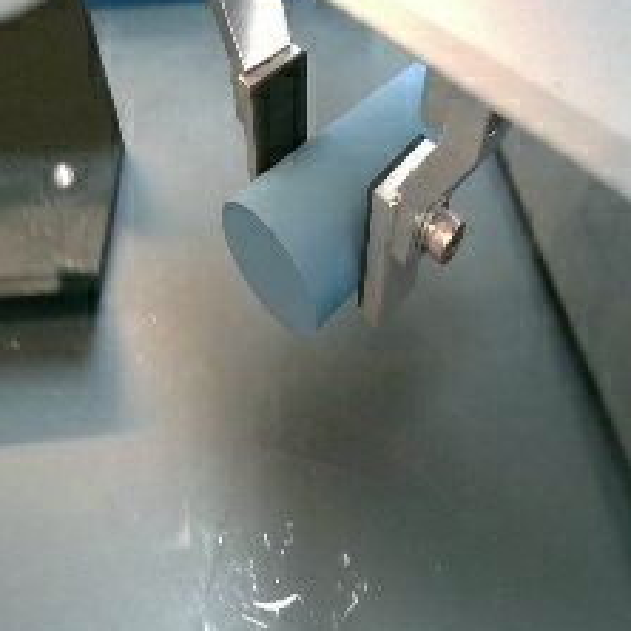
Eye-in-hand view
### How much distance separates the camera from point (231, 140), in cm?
Around 25.0 centimetres.

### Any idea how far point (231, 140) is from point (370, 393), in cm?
Around 13.9 centimetres.

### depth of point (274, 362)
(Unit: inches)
Around 7.3 inches.

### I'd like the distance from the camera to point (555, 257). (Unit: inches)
Around 8.0 inches.

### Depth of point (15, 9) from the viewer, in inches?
Around 7.5 inches.

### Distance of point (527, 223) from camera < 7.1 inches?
No.

